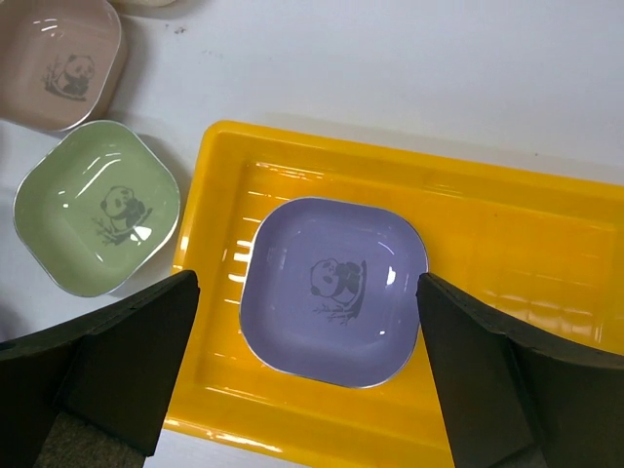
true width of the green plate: 14.0 centimetres
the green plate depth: 37.8 centimetres
